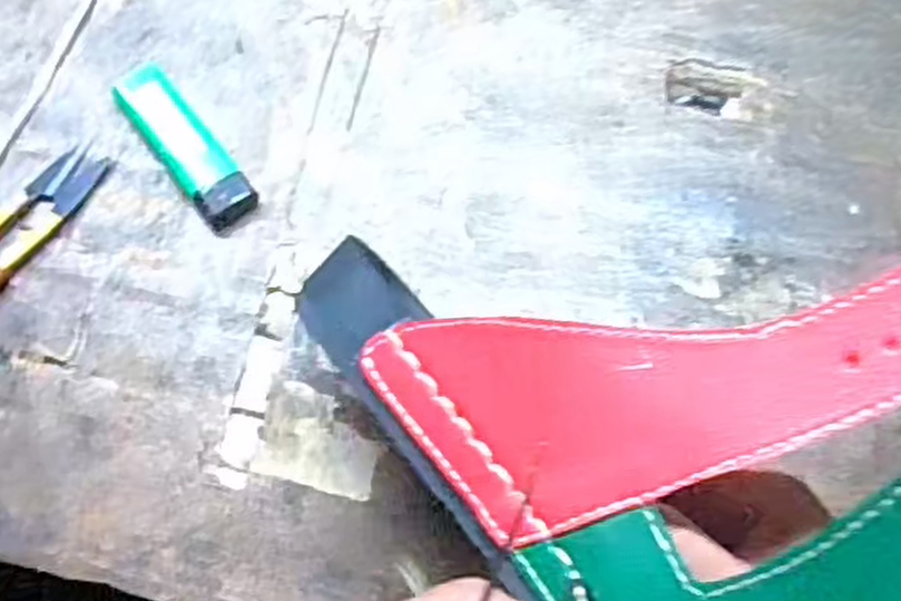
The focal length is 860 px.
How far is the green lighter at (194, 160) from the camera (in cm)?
36.4
